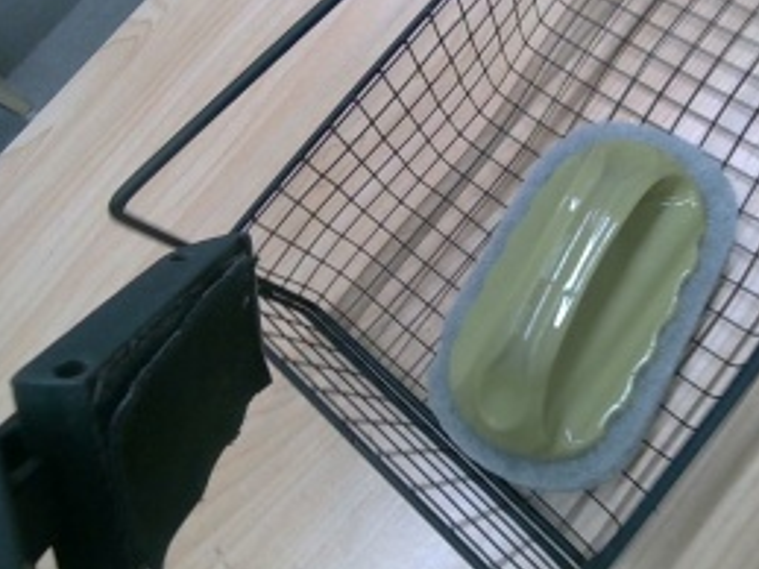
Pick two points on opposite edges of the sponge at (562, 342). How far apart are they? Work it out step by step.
Actual span ≈ 13.4 cm
Opposite edges: (500, 473), (662, 132)
Span in the image = sqrt((662 - 500)^2 + (473 - 132)^2) = 378 px
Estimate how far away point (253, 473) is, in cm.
25.3
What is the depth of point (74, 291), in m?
0.308
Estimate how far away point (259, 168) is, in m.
0.305
